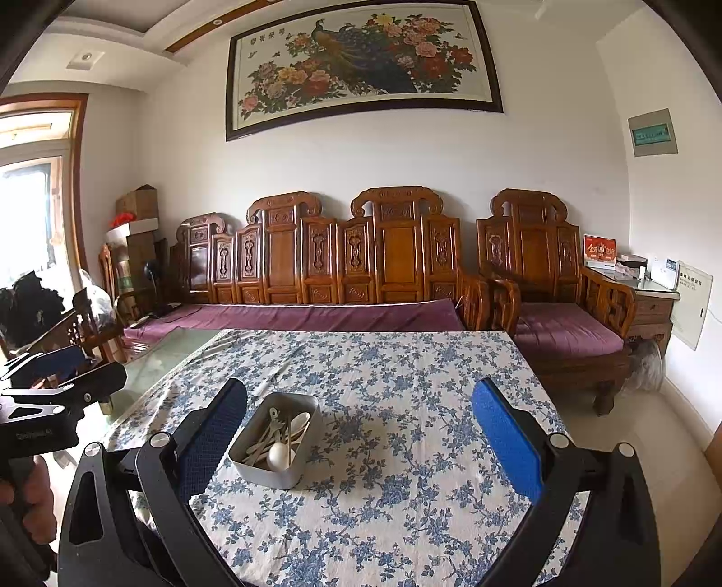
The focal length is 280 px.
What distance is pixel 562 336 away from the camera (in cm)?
92.8

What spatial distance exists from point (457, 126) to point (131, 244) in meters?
2.371

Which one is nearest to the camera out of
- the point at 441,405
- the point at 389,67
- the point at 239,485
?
the point at 239,485

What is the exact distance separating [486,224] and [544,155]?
0.644 meters

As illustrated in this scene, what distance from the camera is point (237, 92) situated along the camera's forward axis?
4.614ft

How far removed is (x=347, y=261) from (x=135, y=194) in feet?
5.995

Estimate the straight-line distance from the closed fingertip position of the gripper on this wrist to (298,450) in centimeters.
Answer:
36.6

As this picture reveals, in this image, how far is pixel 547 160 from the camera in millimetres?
1243

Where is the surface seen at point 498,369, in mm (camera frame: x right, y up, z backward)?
(377, -174, -671)

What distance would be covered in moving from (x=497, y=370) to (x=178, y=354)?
1046mm

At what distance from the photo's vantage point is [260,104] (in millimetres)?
1428

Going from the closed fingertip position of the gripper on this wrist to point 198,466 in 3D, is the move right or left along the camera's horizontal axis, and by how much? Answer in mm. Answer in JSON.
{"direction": "left", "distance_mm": 54}

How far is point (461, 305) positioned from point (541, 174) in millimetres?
992

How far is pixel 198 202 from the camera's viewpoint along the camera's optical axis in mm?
1745

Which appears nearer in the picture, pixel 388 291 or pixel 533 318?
pixel 533 318

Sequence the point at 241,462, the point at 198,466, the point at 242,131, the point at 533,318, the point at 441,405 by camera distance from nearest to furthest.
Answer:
the point at 198,466 < the point at 241,462 < the point at 441,405 < the point at 533,318 < the point at 242,131

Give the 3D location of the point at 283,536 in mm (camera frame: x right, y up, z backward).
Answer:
(-113, -342, -292)

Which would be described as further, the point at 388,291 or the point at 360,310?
the point at 388,291

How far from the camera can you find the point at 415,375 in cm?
69.3

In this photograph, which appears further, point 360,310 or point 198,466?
point 360,310

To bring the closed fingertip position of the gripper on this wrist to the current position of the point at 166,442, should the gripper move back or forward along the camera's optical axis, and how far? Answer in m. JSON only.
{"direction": "back", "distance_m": 0.066}

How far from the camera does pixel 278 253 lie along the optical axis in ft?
5.466

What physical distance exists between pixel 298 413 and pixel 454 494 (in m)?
0.362

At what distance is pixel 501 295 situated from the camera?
1.052 meters

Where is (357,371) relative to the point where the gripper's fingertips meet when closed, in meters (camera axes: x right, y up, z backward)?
(-0.006, -0.143, -0.602)

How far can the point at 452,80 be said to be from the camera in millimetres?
1189

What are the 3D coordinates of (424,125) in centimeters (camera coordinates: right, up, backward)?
(38.2, 104.6, -135.0)
